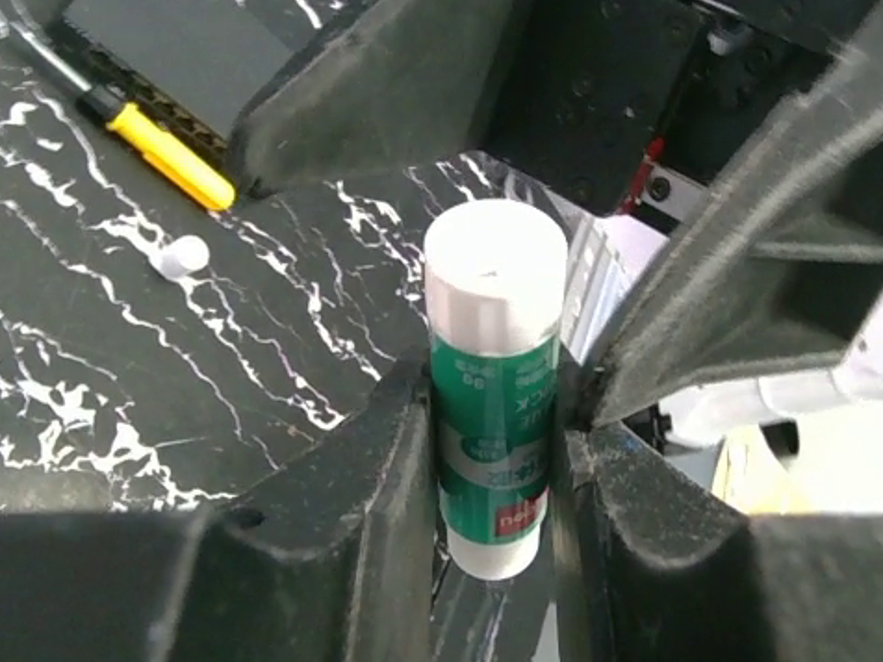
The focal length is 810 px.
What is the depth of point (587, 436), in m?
0.099
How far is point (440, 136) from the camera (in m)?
0.177
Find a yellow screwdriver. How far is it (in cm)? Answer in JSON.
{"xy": [97, 101], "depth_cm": 43.8}
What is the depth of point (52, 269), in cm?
40.6
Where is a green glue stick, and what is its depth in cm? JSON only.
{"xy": [496, 251], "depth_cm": 10.4}
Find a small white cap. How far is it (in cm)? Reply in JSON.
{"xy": [184, 254], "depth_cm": 45.0}
